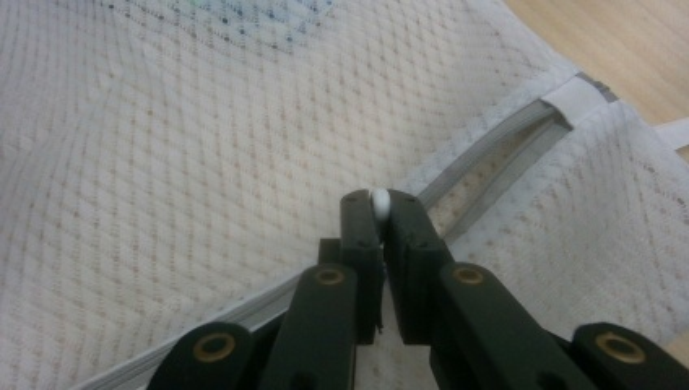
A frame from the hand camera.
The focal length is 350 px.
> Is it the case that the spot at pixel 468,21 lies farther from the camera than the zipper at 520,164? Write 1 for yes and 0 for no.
1
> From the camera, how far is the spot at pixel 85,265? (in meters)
Close to 0.128 m.
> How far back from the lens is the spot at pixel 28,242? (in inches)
Its depth is about 5.2 in.
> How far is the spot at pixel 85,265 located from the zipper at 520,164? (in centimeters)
16.5 cm or so.
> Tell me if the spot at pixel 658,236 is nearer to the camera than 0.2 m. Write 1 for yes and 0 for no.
1
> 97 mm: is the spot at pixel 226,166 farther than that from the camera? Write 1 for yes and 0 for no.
1
